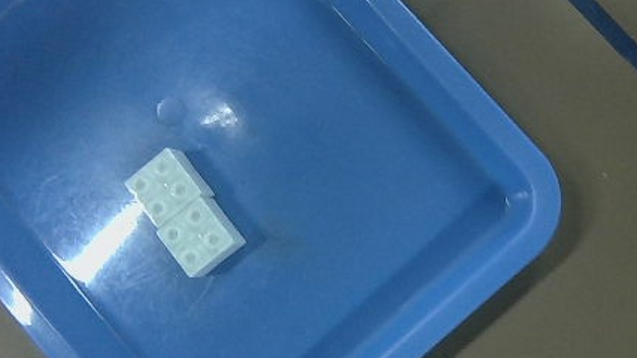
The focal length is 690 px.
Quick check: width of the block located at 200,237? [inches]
A gripper closing on the block located at 200,237 needs an opening of about 1.4 inches.
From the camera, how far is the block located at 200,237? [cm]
From the lens, the block located at 200,237 is about 37.5 centimetres away.
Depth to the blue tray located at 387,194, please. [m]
The distance between the lens and the blue tray located at 387,194 is 0.385 metres.
